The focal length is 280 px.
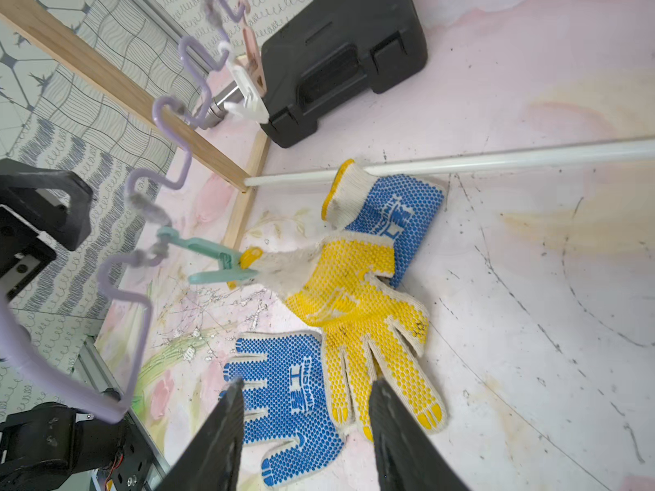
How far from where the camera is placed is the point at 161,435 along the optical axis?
39.1 centimetres

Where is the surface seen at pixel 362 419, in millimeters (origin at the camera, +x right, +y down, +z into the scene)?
(30, 144, 250)

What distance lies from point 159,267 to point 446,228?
1.752 ft

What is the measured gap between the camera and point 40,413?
34.2cm

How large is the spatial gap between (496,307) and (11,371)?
865 millimetres

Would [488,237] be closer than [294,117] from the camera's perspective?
Yes

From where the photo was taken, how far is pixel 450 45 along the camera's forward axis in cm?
34.0

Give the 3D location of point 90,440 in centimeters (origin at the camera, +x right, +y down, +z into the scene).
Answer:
(-34.9, 26.7, 38.0)

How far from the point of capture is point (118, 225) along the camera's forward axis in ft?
2.068

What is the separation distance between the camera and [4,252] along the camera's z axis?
0.165 metres

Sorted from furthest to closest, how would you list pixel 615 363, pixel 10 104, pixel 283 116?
pixel 10 104
pixel 283 116
pixel 615 363

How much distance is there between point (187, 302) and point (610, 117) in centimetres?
54.9

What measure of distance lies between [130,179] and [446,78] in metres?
0.676

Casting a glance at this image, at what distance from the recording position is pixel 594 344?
0.678ft

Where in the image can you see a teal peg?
[227, 276]

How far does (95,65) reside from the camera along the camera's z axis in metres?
0.248

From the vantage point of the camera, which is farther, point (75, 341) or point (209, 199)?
point (75, 341)

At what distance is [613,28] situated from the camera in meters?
0.259
